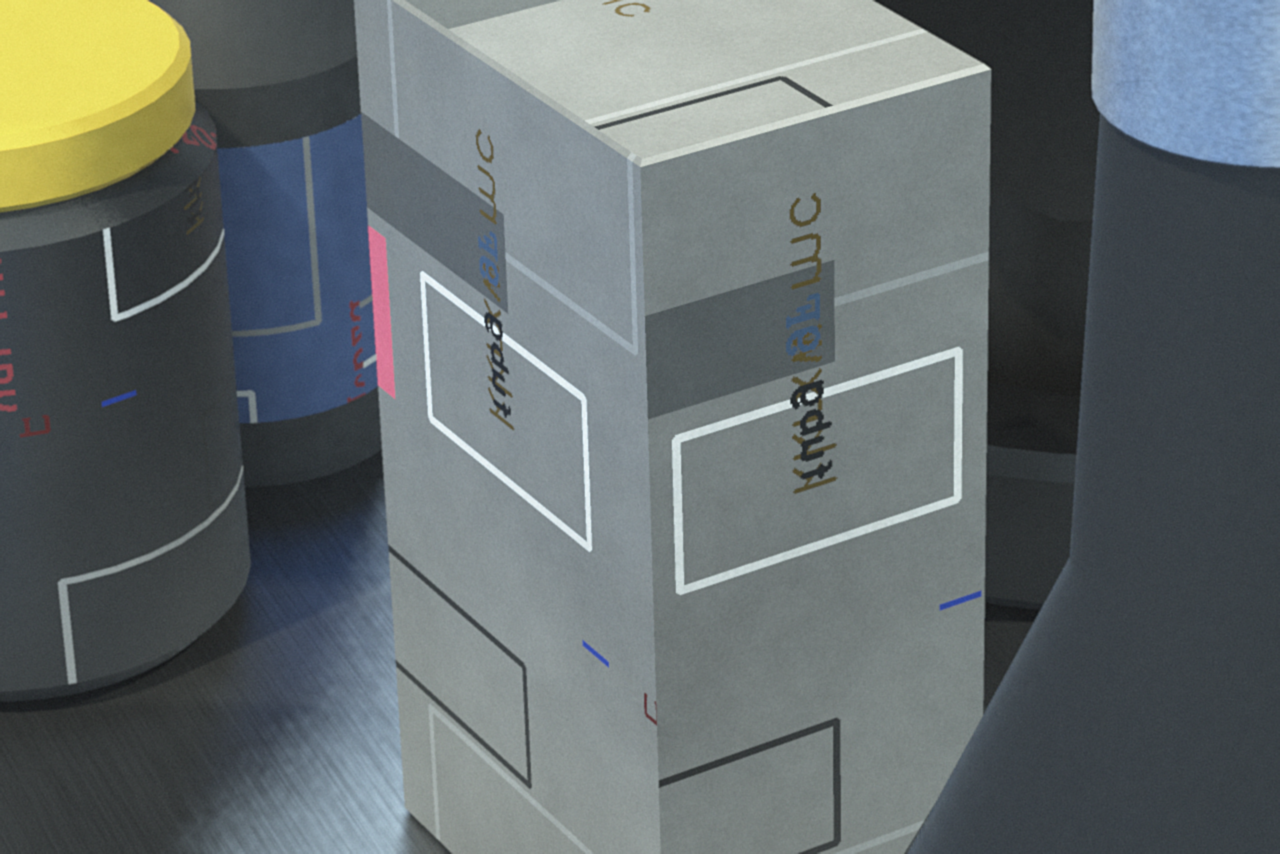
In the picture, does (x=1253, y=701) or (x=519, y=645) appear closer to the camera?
(x=1253, y=701)

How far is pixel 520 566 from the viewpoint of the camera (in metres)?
0.718

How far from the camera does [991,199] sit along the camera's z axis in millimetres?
838

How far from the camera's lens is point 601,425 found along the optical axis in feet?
2.224

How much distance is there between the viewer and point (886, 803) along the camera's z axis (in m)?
0.724

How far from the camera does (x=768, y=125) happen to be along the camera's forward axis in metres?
0.654

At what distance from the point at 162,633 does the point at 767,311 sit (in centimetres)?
20.2

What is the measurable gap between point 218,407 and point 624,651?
15.9 cm

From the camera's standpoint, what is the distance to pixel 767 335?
2.196ft

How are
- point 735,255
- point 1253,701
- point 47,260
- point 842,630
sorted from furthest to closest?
point 47,260 > point 842,630 > point 735,255 > point 1253,701

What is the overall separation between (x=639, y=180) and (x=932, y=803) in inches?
5.49

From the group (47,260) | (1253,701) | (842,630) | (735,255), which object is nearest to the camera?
(1253,701)

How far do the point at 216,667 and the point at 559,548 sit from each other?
0.152 metres

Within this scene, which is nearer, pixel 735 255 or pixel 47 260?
pixel 735 255

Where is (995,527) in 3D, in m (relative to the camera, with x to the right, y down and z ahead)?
(0.068, 0.019, 0.836)

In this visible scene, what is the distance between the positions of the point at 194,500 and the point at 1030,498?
0.522ft

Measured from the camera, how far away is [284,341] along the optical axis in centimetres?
88.5

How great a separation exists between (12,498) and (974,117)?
218 mm

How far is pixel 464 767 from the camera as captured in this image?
2.497ft

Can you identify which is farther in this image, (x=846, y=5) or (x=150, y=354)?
(x=150, y=354)

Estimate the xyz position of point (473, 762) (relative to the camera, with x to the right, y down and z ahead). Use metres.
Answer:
(-0.029, 0.058, 0.757)

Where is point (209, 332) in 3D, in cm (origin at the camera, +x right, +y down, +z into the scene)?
(-8.1, -1.8, 81.7)

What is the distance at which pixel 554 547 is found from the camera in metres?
0.705
